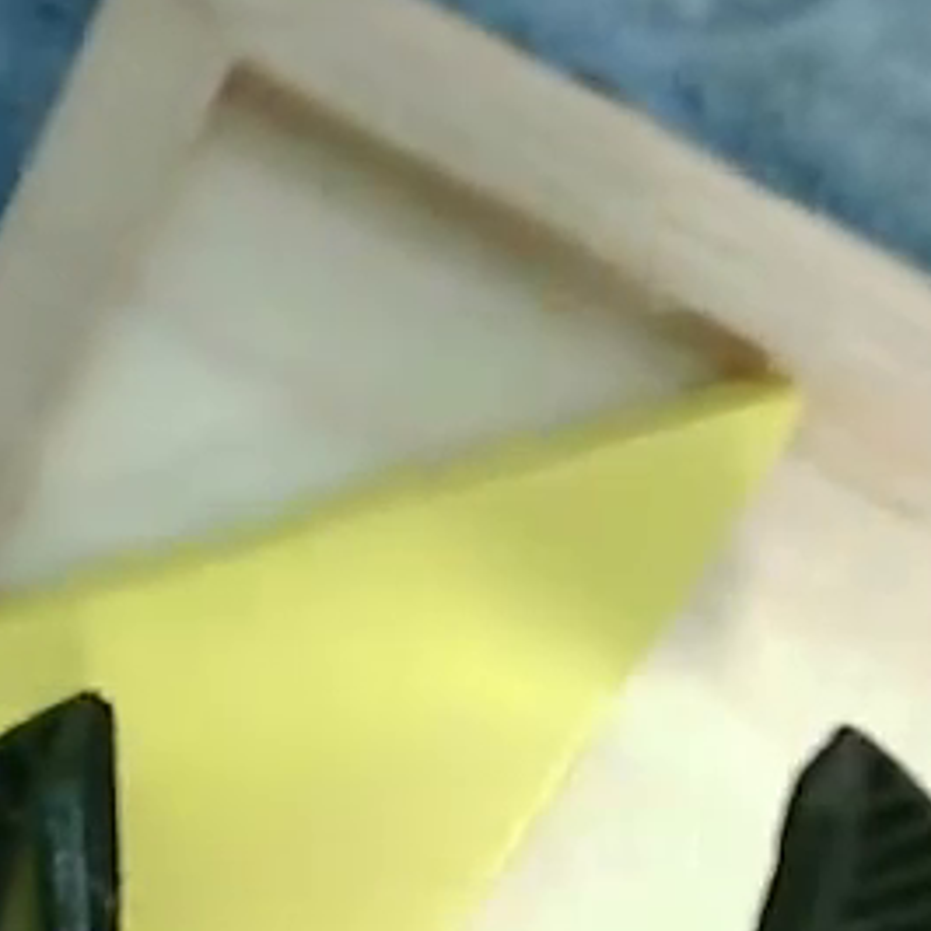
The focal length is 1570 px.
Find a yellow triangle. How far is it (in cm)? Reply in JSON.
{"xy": [358, 687], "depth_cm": 12.8}
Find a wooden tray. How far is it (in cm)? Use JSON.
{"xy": [320, 243], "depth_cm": 12.2}
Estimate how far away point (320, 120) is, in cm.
11.6
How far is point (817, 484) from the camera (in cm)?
12.6
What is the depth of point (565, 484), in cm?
12.2
